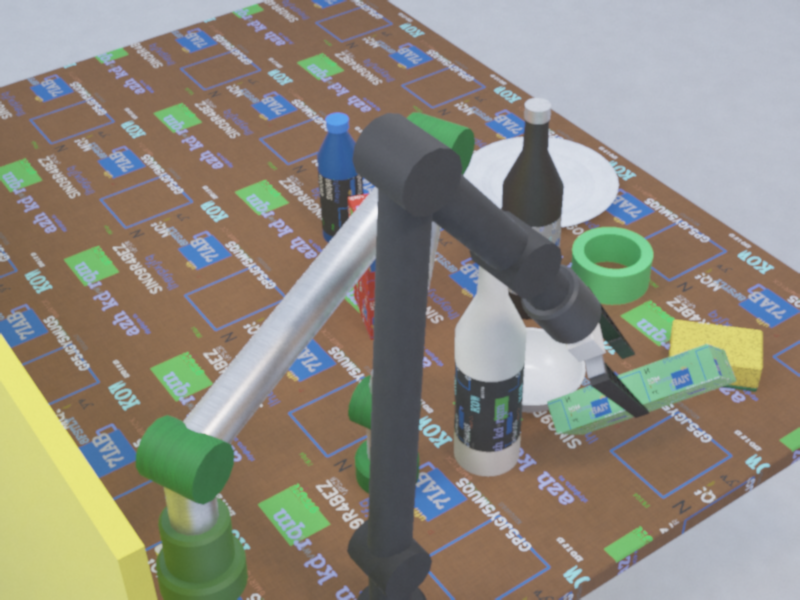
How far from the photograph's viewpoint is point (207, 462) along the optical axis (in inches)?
39.75

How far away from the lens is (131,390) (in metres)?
1.54

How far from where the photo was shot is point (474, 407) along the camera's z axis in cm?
135.7

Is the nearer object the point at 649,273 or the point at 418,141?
the point at 418,141

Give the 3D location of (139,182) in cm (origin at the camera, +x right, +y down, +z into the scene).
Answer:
(-39.2, -17.7, 188.0)

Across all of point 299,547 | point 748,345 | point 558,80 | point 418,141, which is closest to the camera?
point 418,141

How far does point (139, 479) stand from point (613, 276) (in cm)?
64.7

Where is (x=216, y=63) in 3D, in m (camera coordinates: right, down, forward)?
(-0.315, -0.406, 2.146)

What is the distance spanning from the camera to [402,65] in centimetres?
212.8

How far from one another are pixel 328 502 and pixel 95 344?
41.1 centimetres

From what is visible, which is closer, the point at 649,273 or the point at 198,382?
the point at 198,382

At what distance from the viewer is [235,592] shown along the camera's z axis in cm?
110.6

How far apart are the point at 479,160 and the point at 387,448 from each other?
34.71 inches

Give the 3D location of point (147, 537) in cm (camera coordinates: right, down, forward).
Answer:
(-27.6, 25.9, 136.6)

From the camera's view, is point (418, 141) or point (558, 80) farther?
point (558, 80)

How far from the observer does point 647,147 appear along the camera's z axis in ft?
11.14

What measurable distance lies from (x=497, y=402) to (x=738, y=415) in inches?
13.01

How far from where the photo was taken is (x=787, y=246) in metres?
3.06

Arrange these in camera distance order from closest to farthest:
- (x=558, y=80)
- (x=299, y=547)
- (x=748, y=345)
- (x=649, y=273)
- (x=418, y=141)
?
1. (x=418, y=141)
2. (x=299, y=547)
3. (x=748, y=345)
4. (x=649, y=273)
5. (x=558, y=80)

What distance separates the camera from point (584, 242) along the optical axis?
5.475 feet

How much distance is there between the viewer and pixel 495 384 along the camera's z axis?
4.357 ft

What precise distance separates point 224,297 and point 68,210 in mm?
322

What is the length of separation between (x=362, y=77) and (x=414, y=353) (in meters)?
1.16
